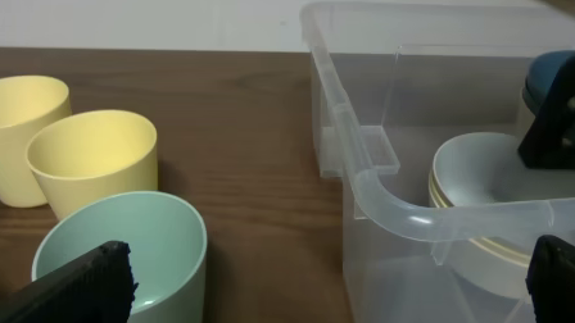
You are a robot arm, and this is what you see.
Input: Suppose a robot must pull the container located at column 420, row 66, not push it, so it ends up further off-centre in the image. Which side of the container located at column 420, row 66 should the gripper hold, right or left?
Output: Right.
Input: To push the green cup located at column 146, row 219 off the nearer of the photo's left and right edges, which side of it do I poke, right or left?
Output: Right.
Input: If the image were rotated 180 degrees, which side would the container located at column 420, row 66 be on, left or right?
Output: Left.
